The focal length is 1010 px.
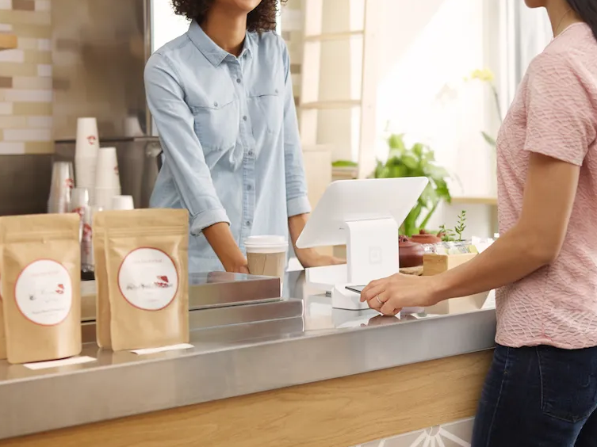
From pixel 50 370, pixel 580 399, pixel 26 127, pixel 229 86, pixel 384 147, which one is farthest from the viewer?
pixel 384 147

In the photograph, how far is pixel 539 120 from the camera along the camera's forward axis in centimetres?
141

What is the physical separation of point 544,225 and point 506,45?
389cm

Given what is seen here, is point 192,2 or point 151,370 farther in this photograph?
point 192,2

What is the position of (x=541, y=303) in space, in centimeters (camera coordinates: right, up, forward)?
(36, -12, 150)

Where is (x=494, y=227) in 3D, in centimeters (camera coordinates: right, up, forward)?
(95, -2, 490)

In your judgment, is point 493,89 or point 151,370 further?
point 493,89

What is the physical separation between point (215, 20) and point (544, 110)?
1163mm

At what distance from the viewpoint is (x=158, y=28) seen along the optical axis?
350 cm

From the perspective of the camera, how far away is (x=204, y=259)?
2366 millimetres

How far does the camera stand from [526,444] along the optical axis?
5.00ft

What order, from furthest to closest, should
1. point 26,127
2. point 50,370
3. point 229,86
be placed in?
1. point 26,127
2. point 229,86
3. point 50,370

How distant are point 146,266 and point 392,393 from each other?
468mm

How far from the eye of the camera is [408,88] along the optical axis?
15.7 feet

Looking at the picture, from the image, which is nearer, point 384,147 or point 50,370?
point 50,370

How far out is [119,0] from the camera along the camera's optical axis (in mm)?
3604

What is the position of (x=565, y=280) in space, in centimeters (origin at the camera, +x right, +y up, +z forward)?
(40, -8, 149)

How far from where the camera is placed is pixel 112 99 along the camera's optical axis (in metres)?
3.66

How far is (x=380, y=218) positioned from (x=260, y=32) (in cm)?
84

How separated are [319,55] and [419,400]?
3.11m

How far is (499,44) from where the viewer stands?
5.13 meters

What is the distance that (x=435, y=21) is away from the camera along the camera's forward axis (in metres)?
4.87

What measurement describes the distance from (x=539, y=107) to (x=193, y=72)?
111 cm
